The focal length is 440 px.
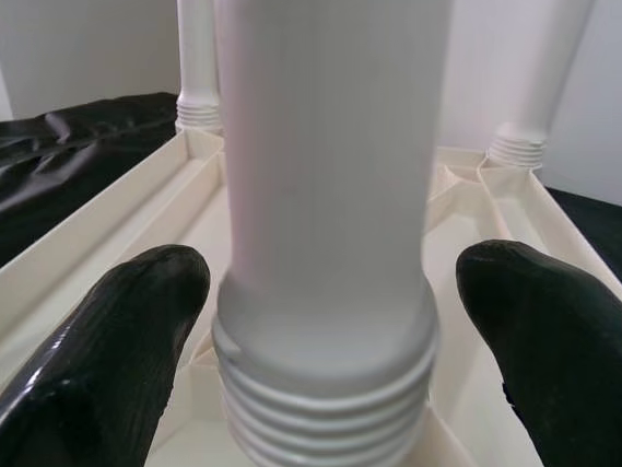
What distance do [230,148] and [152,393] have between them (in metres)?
0.04

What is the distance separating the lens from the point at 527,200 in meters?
0.34

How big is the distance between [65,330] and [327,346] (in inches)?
1.50

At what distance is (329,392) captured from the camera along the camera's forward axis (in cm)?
6.9

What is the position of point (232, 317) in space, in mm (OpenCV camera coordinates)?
(-14, 14, 76)

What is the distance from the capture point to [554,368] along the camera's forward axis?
7.0 centimetres

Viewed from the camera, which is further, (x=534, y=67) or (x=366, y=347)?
(x=534, y=67)

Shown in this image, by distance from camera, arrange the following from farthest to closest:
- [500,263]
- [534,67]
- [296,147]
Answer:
[534,67] → [500,263] → [296,147]

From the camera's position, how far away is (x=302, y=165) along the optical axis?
2.39 inches

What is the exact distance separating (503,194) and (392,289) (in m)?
0.30

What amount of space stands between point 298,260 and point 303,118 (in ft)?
0.07

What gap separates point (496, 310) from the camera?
0.09 m

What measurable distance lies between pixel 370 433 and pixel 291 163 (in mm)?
47

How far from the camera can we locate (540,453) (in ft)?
0.26

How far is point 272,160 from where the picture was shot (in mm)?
61

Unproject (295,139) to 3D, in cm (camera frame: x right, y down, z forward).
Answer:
(-0.2, -1.3, 5.9)

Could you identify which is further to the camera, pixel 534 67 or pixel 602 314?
pixel 534 67

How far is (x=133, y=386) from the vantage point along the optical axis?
67 mm

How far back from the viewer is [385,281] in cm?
7.4

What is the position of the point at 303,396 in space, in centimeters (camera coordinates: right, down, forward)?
(-0.1, 2.5, 7.0)

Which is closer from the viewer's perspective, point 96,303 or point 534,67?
point 96,303

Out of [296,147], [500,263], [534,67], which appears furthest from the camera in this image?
[534,67]

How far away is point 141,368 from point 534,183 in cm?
33.7
